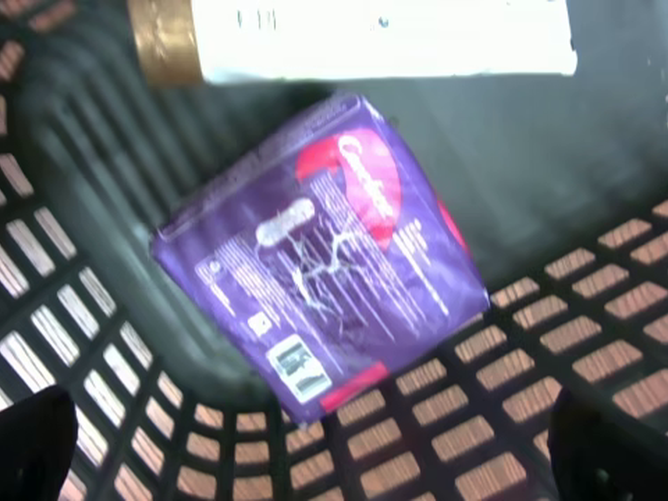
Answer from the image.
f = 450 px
The side offset from the fingertips to the purple packet works out to 0.3 centimetres right.
Only counting the approach direction, the printed barcode at pixel (298, 368) is forward of the fingertip plane by 10.1 centimetres.
In its own frame, the gripper should go toward the basket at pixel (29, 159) by 13.6 centimetres left and 1.5 centimetres up.
Along where the gripper points, the separation between its tips and the purple packet is 11.6 centimetres.
